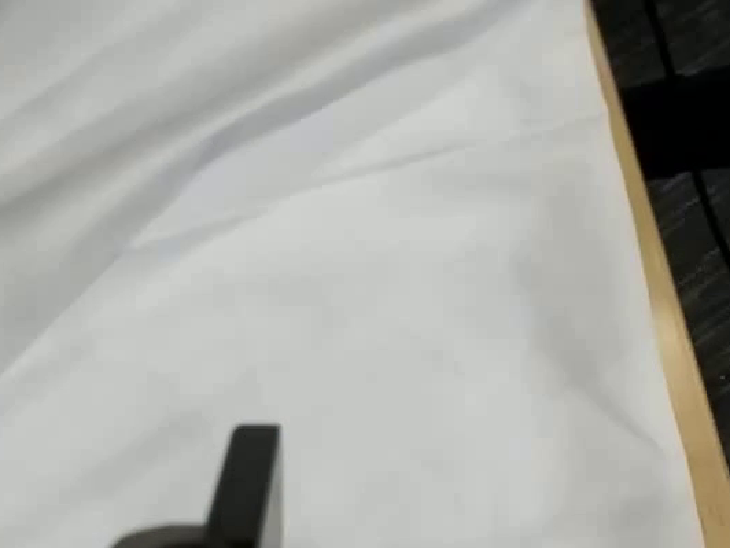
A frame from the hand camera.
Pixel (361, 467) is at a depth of 37 centimetres.
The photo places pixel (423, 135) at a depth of 38 centimetres.
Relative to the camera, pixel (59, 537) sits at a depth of 34 centimetres.
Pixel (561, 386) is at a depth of 40 centimetres.
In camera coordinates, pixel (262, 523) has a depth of 12 centimetres.
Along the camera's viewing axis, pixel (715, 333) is 164 centimetres out.
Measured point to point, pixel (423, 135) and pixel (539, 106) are 5 centimetres apart.
